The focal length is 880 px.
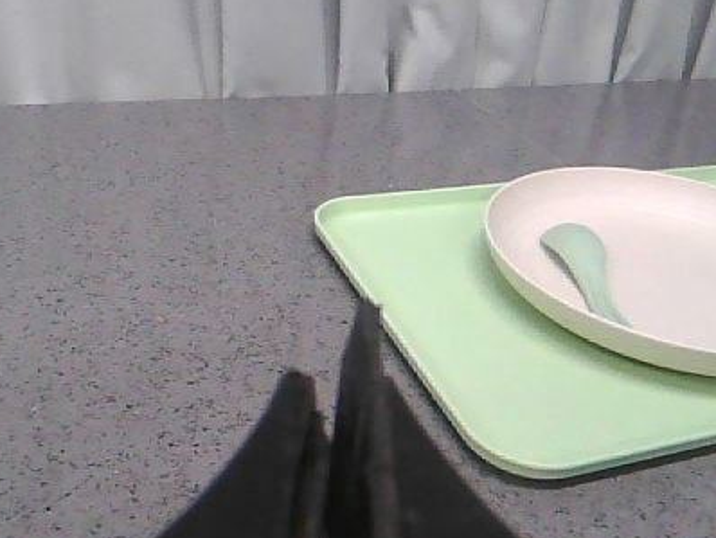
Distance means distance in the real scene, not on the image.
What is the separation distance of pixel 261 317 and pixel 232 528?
15.83 inches

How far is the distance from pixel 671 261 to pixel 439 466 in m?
0.513

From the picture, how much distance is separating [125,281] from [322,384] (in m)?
0.141

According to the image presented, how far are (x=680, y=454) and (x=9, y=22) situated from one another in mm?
578

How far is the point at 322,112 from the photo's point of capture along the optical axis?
77.7 cm

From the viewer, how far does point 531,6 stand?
2.808 feet

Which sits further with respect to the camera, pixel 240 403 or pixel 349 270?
pixel 349 270

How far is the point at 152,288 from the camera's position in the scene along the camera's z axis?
49.5 centimetres

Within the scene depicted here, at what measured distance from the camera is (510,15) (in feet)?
2.801

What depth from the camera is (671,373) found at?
0.466m

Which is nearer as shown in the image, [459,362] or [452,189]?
[459,362]

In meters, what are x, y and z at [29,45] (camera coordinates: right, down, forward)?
(-0.265, -0.180, 0.706)

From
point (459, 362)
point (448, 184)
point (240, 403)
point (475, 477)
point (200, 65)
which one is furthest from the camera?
point (200, 65)

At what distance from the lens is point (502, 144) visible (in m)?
0.746

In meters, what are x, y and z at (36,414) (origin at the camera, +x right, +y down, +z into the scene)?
(-0.143, 0.065, 0.395)

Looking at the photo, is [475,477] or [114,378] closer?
[475,477]

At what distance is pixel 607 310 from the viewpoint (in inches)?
19.77

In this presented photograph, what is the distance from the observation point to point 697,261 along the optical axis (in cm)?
57.3

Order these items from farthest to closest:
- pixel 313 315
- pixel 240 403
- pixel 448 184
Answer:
1. pixel 448 184
2. pixel 313 315
3. pixel 240 403

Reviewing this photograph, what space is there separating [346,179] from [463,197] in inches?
3.53

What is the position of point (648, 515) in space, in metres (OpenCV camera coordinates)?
(0.122, 0.103, 0.378)

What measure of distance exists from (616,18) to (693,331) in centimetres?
51.2

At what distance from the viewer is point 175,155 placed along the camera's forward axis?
66.0 cm
